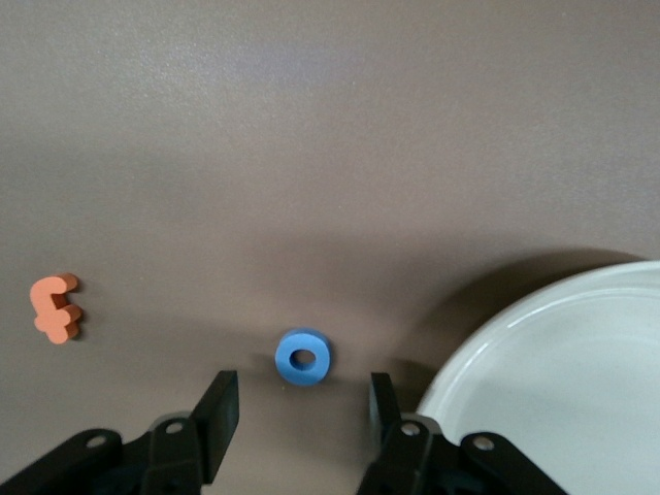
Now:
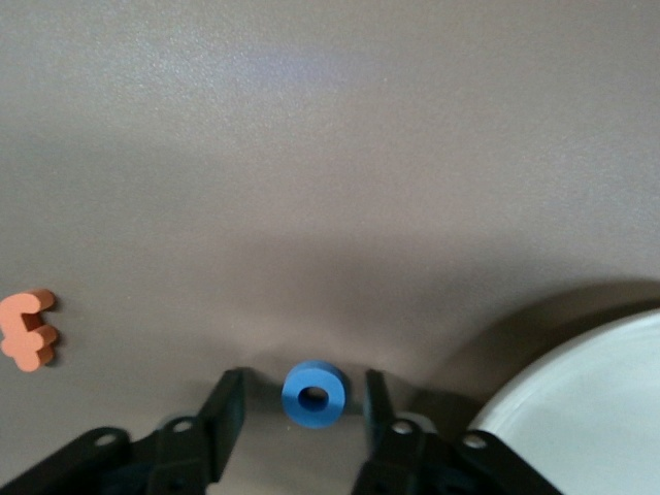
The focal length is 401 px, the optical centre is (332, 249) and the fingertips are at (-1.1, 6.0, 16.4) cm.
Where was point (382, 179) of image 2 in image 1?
[354, 169]
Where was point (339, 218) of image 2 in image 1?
[319, 203]
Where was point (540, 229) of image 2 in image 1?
[493, 207]
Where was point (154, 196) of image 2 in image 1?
[159, 190]
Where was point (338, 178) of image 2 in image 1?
[317, 169]
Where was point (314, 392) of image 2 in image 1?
[303, 354]
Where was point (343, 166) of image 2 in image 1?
[321, 158]
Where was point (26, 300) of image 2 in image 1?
[54, 282]
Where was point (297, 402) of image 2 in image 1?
[289, 364]
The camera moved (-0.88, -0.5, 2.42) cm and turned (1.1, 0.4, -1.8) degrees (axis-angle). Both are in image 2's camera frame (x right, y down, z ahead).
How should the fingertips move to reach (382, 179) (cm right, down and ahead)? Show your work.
Match in image 1: (354, 169)
Lens distortion: small
With the camera's turn undone = (354, 169) rotated by (-1.1, -0.4, 1.8) degrees = (353, 178)
Disparity in x = 353 - 382 = -29 px
Pixels from centre = 353 - 332 = 21 px
Depth = (focal length × move right - pixels from centre × move ahead) / disparity = (401 × (-0.88) - 21 × 2.42) / (-29) = (-352.88 - 50.82) / (-29) = -403.7 / (-29) = 13.9 cm
Right of the camera = (x - centre x) × depth / focal length = (382 - 332) × 13.9 / 401 = 1.7 cm
Down from the camera = (y - centre y) × depth / focal length = (179 - 249) × 13.9 / 401 = -2.4 cm
Offset = (right, down, depth) - fingertips = (1.7, -2.4, 13.9) - (-1.1, 6.0, 16.4) = (2.8, -8.4, -2.5) cm
Between the fingers? no
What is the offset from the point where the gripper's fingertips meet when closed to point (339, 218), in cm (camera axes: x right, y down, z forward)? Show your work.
Match in image 1: (319, 203)
Lens distortion: small
With the camera's turn undone = (319, 203) rotated by (-1.1, -0.4, 1.8) degrees = (318, 210)
Disparity in x = 318 - 339 = -21 px
Pixels from centre = 318 - 332 = -14 px
Depth = (focal length × move right - pixels from centre × move ahead) / disparity = (401 × (-0.88) - (-14) × 2.42) / (-21) = (-352.88 - (-33.88)) / (-21) = -319 / (-21) = 15.2 cm
Right of the camera = (x - centre x) × depth / focal length = (339 - 332) × 15.2 / 401 = 0.3 cm
Down from the camera = (y - centre y) × depth / focal length = (218 - 249) × 15.2 / 401 = -1.2 cm
Offset = (right, down, depth) - fingertips = (0.3, -1.2, 15.2) - (-1.1, 6.0, 16.4) = (1.4, -7.2, -1.2) cm
Between the fingers? no
